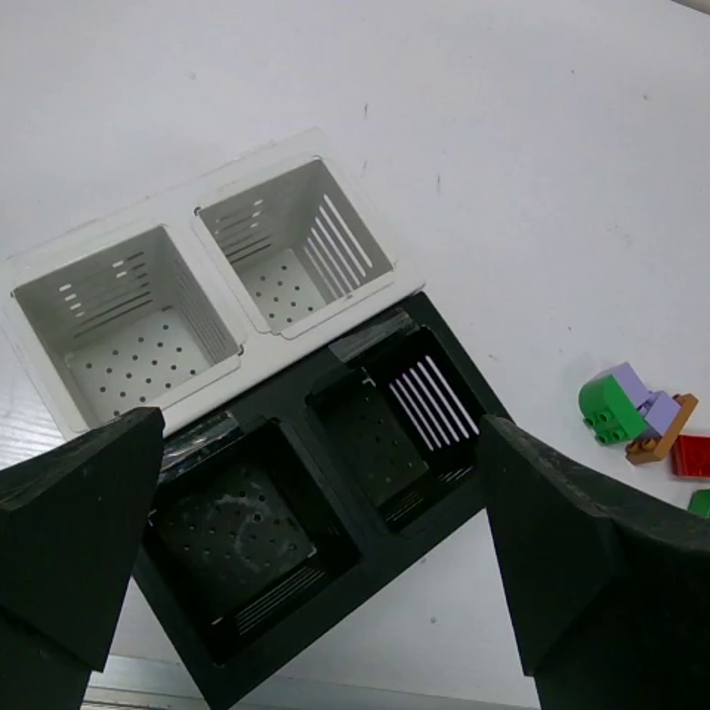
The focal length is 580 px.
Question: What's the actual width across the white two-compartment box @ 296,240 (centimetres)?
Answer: around 10.3 cm

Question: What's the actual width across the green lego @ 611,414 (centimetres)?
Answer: around 3.5 cm

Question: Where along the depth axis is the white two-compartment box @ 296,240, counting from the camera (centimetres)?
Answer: around 39.0 cm

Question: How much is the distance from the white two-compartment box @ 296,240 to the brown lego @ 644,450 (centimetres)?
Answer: around 30.2 cm

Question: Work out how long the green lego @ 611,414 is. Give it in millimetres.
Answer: around 52 mm

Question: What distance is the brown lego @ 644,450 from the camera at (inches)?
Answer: around 17.1 in

